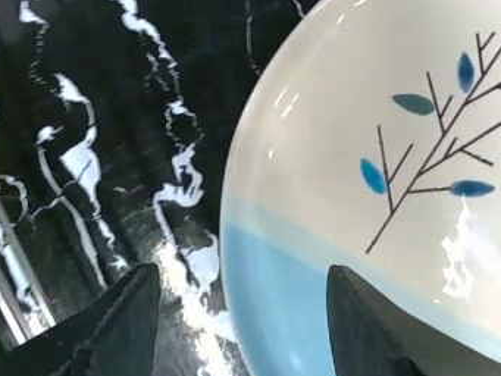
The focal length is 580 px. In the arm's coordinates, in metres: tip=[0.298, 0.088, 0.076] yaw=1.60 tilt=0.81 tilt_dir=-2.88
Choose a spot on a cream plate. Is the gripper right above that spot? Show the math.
Cream plate: at (479, 131)
Where the gripper would land: (276, 249)
Error right in the image: about 0.064 m
Error up in the image: about 0.039 m
Image right, in the arm's axes = (cos(yaw), sin(yaw)) = (cos(1.60), sin(1.60)) = (-0.029, 1.000)
Image up, in the arm's axes = (-sin(yaw), cos(yaw)) = (-1.000, -0.029)
Move = error right * image right + error up * image up = 0.064 * (-0.029, 1.000) + 0.039 * (-1.000, -0.029) = (-0.041, 0.063) m
New position = tip + move = (0.298, 0.088) + (-0.041, 0.063) = (0.257, 0.151) m
Distance to move = sqrt((-0.041)^2 + 0.063^2) = 0.075 m
Lined up (within 0.02 m)? 0.075 >= 0.02, so no
